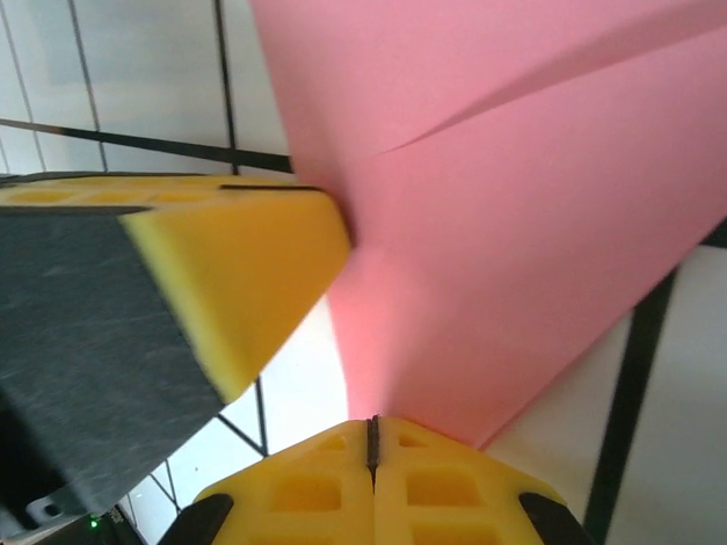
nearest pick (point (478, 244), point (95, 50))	Point (478, 244).
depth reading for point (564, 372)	7.3 cm.
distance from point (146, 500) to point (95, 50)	27.9 cm.
